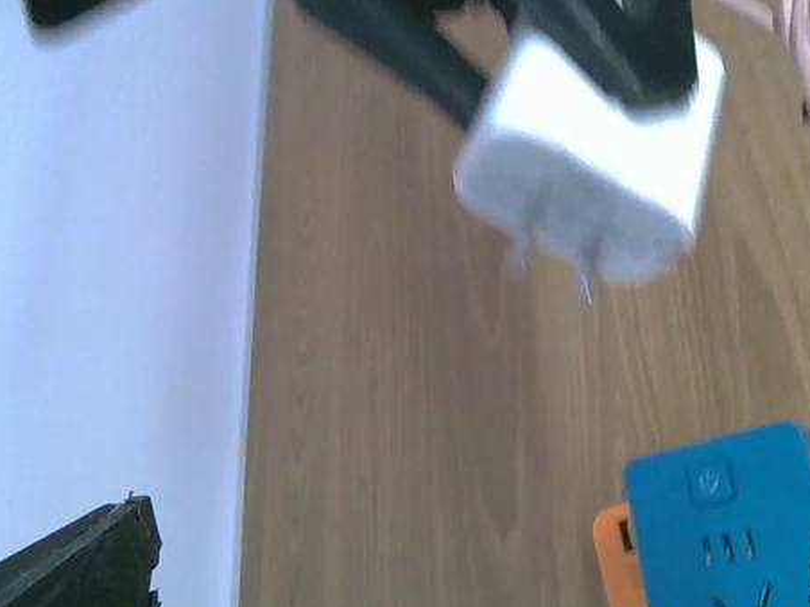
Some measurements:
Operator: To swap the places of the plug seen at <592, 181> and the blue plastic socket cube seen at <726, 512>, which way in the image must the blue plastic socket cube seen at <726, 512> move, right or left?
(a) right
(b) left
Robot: (b) left
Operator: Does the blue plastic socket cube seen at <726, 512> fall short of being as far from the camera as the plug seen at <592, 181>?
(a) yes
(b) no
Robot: (b) no
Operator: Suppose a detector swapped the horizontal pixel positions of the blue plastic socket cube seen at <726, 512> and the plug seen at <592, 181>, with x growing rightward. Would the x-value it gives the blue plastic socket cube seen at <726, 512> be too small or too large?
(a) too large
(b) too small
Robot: (b) too small
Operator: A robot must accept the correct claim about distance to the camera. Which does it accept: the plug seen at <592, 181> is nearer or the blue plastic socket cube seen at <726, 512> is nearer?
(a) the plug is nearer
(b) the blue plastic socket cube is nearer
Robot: (a) the plug is nearer
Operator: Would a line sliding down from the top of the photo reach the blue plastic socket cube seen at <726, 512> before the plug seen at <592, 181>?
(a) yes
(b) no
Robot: (b) no
